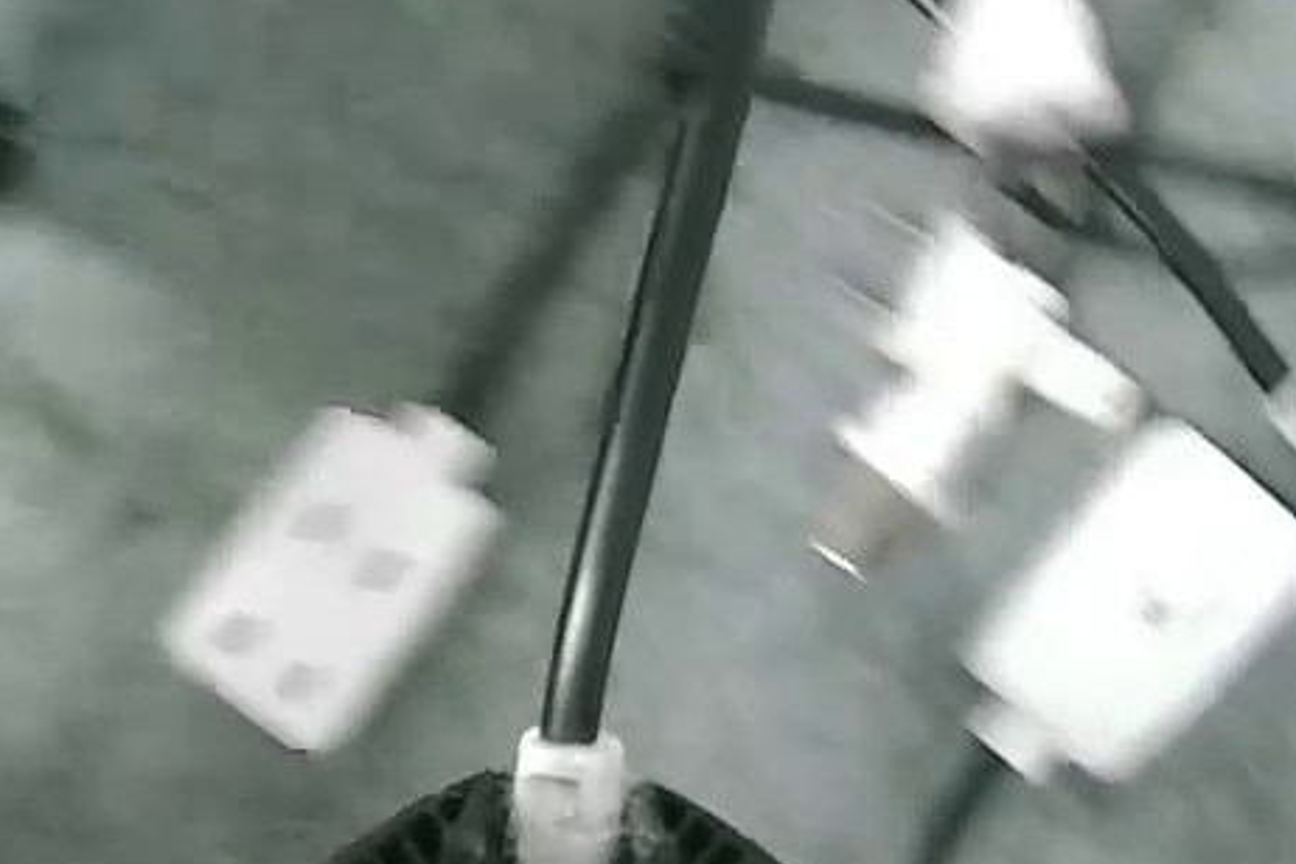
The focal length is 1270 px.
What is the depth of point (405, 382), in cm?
24.0
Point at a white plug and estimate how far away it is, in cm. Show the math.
Pixel: (343, 565)
Endpoints: (239, 708), (447, 419)
Span in pixels = √((447 − 239)² + (708 − 419)²) = 356 px
Physical span ≈ 6.1 cm
Depth = focal length × physical span ÷ span in pixels = 1270 × 6.1 ÷ 356 = 21.8 cm
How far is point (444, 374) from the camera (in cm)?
23.9
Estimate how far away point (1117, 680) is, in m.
0.203
